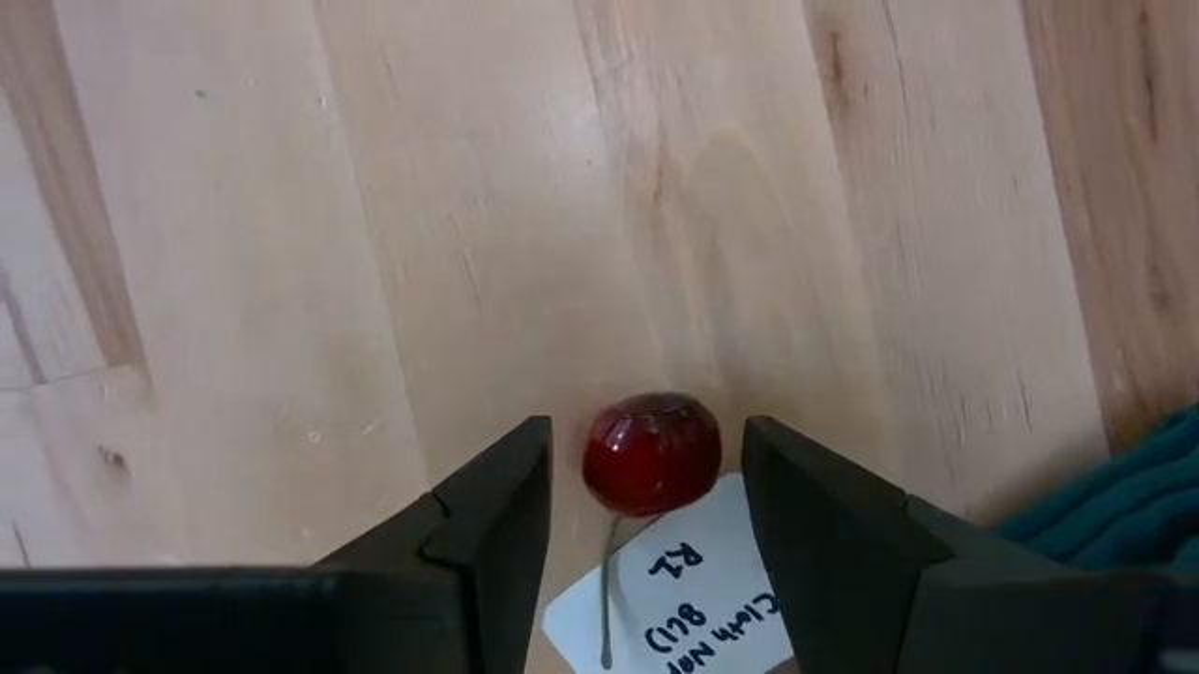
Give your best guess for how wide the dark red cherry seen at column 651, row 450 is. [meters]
0.024 m.
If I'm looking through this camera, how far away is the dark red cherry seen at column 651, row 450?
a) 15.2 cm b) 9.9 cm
b)
